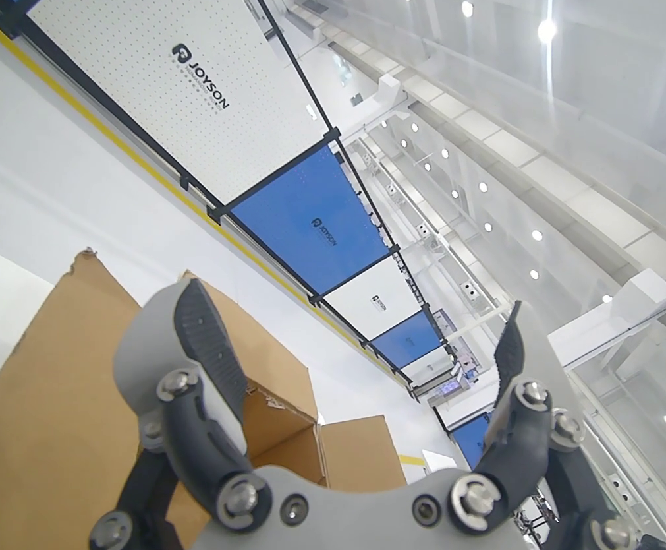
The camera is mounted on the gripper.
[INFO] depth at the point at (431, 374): 608.1 centimeters.
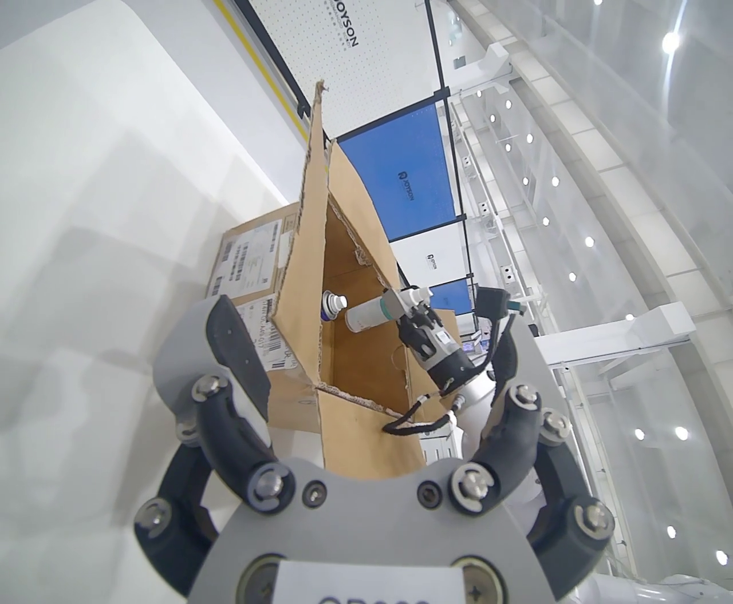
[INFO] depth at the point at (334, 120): 219.4 centimeters.
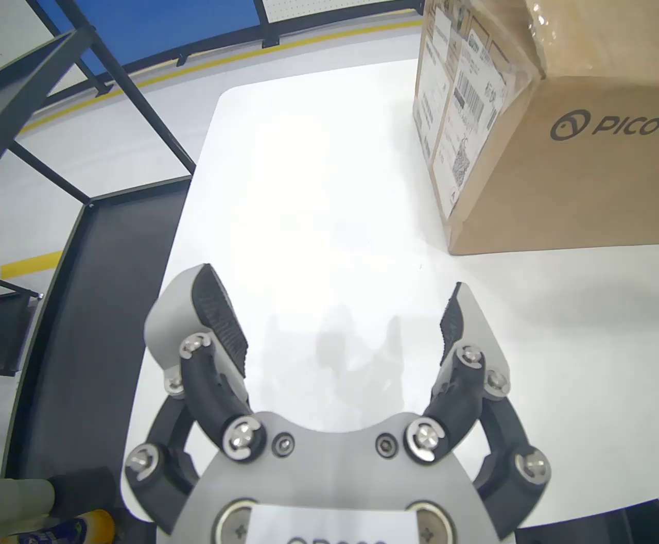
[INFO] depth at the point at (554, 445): 17.1 centimeters.
